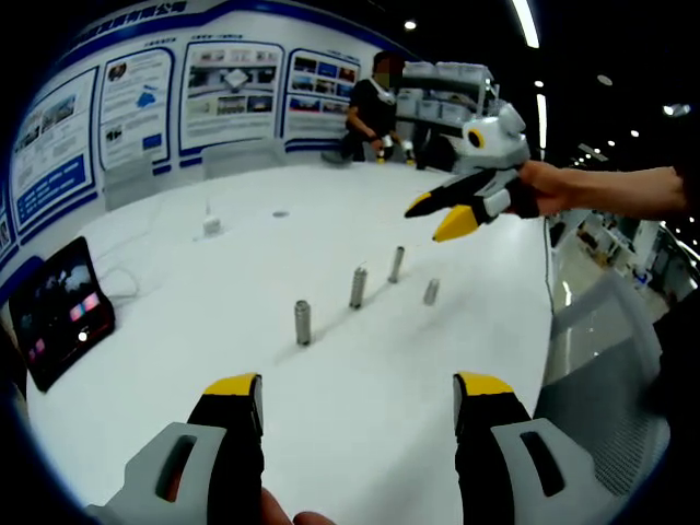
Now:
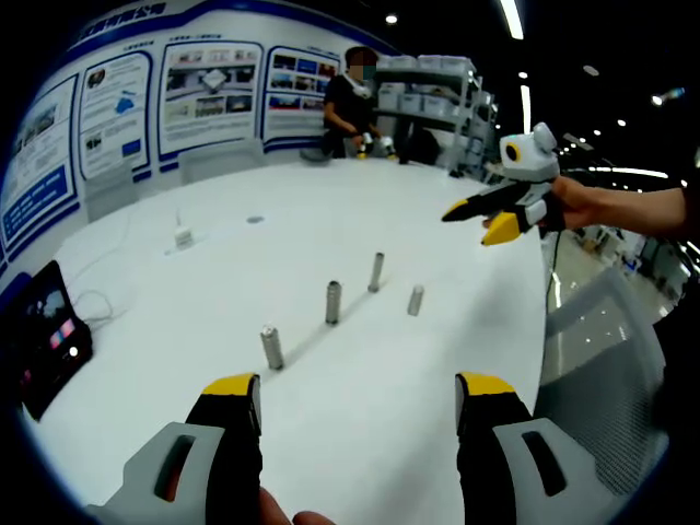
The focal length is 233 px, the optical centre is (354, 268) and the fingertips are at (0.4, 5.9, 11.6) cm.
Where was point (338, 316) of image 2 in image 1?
[361, 301]
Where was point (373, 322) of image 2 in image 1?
[392, 310]
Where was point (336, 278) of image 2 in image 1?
[362, 265]
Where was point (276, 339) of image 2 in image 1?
[307, 314]
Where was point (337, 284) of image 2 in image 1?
[363, 271]
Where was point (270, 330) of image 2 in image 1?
[304, 305]
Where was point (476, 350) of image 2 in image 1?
[485, 341]
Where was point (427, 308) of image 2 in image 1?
[442, 299]
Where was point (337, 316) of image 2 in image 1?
[360, 301]
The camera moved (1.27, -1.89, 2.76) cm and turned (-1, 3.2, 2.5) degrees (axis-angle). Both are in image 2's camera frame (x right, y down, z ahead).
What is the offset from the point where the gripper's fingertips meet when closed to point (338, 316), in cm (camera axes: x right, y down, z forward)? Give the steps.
Same point in image 1: (361, 301)
Lens distortion: small
With the camera's turn undone = (361, 301) rotated by (1, -3.2, -2.5) degrees = (349, 297)
Disparity in y = 297 - 316 = -19 px
Pixels from centre = 297 - 268 = 29 px
Depth = (focal length × move down - pixels from centre × move ahead) / disparity = (233 × (-1.89) - 29 × 2.76) / (-19) = (-440.37 - 80.04) / (-19) = -520.41 / (-19) = 27.4 cm
Right of the camera ≈ -1.9 cm
Down from the camera ≈ 5.8 cm
From the fingertips = (right, down, depth) - fingertips = (-1.9, 5.8, 27.4) - (0.4, 5.9, 11.6) = (-2.3, -0.1, 15.8) cm
Is that point where the fingertips would close? no
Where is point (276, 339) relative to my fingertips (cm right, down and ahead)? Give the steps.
Same point in image 1: (307, 314)
Lens distortion: too large to triangulate
Estimated depth ≈ 18.3 cm
Right of the camera ≈ -6.7 cm
Down from the camera ≈ 6.0 cm
From the fingertips = (right, down, depth) - fingertips = (-6.7, 6.0, 18.3) - (0.4, 5.9, 11.6) = (-7.1, 0.1, 6.7) cm
Is that point where the fingertips would close? no
